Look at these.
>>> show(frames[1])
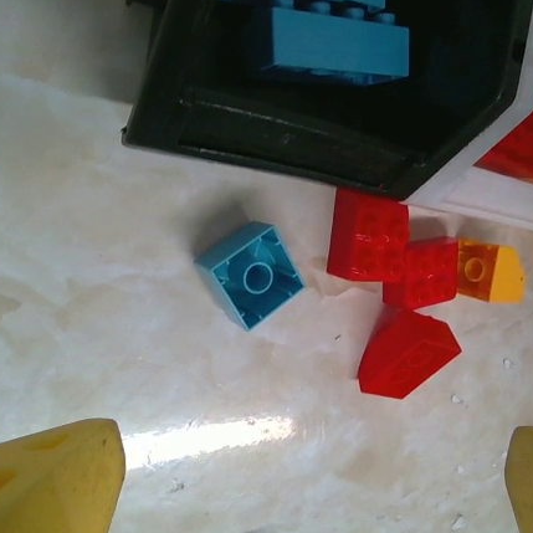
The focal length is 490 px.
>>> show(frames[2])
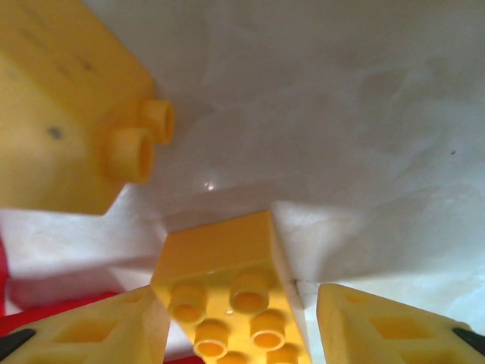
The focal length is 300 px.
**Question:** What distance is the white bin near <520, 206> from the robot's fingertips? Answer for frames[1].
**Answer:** Approx. 20.1 centimetres.

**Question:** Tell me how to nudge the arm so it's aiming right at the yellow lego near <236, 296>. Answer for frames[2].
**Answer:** Left 0.2 centimetres; up 1.7 centimetres.

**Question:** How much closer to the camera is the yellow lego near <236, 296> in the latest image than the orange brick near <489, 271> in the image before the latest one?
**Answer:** 19.3 centimetres.

